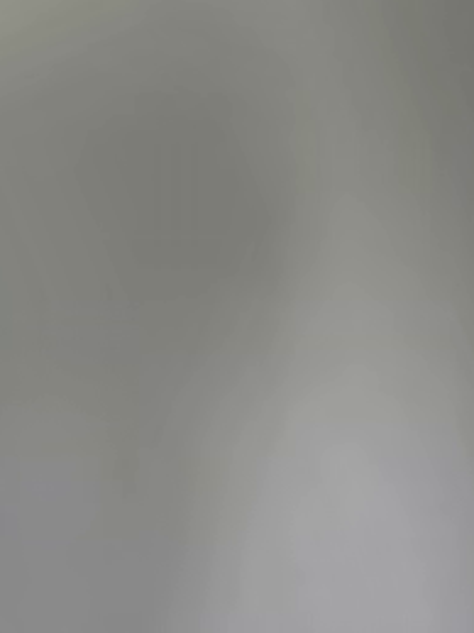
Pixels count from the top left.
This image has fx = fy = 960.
Q: Depth of the spot at (331, 585) from the viewer in centimeters?
A: The distance between the camera and the spot at (331, 585) comes out to 41.3 centimeters.
Q: Along the viewing direction, how far away is the spot at (240, 296) in centimeters?
A: Relative to the camera, the spot at (240, 296) sits at a depth of 43.6 centimeters.
Q: So is the spot at (243, 125) further from the camera than 100 centimeters, would you say? (yes/no)
A: no
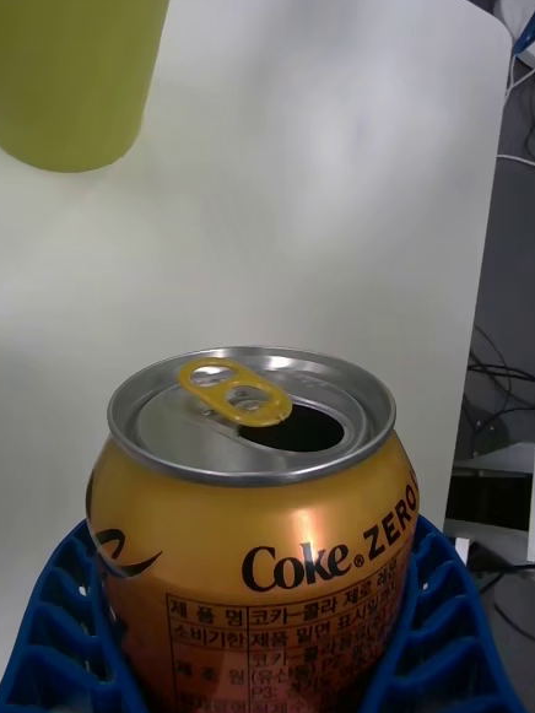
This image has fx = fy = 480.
Q: Depth of the spot at (234, 233) from the viewer in centimeters?
A: The distance between the camera and the spot at (234, 233) comes out to 51.0 centimeters.
Q: Along the viewing direction, how far away is the spot at (441, 74) in centimeters?
A: Relative to the camera, the spot at (441, 74) sits at a depth of 69.9 centimeters.
Q: So is the spot at (524, 600) further from the camera than 300 centimeters, would you say? (yes/no)
A: no
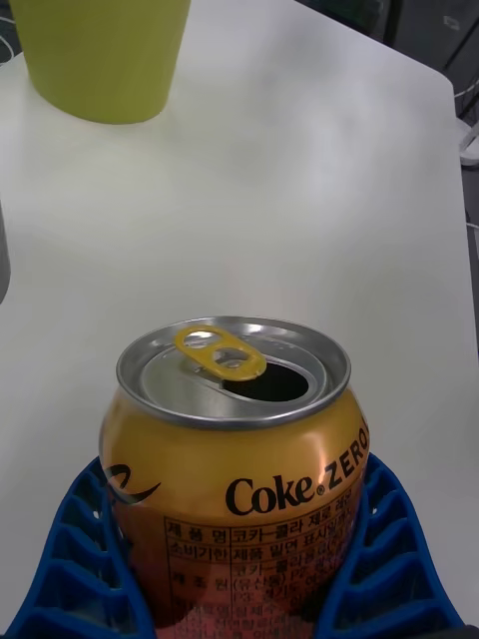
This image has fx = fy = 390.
Q: Depth of the spot at (367, 304) from the viewer in centimeters?
A: The distance between the camera and the spot at (367, 304) comes out to 41.4 centimeters.
Q: Along the viewing direction, how far away is the spot at (270, 3) in centimeters?
A: Relative to the camera, the spot at (270, 3) sits at a depth of 74.3 centimeters.
Q: So is the spot at (215, 19) further from the camera than 140 centimeters, would you say? (yes/no)
A: no
